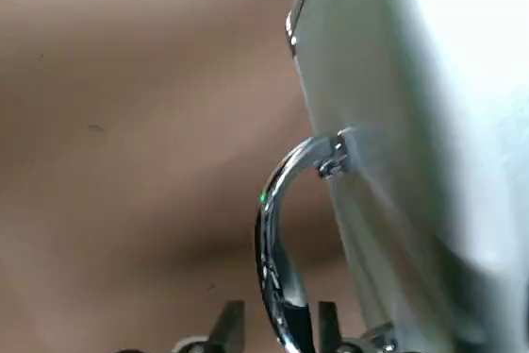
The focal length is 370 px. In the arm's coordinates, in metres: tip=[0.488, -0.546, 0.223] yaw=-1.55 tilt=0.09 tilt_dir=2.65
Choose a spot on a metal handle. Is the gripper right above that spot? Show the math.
Metal handle: at (323, 152)
Going straight down, the gripper lands at: (282, 321)
Gap right in the picture: about 0.017 m
Gap up in the picture: about 0.069 m
Picture right, in the arm's axes = (cos(yaw), sin(yaw)) = (cos(-1.55), sin(-1.55)) = (0.021, -1.000)
Picture up, in the arm's axes = (-sin(yaw), cos(yaw)) = (1.000, 0.021)
Move = gap right * picture right + gap up * picture up = 0.017 * (0.021, -1.000) + 0.069 * (1.000, 0.021) = (0.069, -0.016) m
Target = tip + move = (0.488, -0.546) + (0.069, -0.016) = (0.557, -0.562) m
Length of the move = sqrt(0.069^2 + (-0.016)^2) = 0.071 m
Lined up (within 0.02 m)? 0.071 >= 0.02, so no
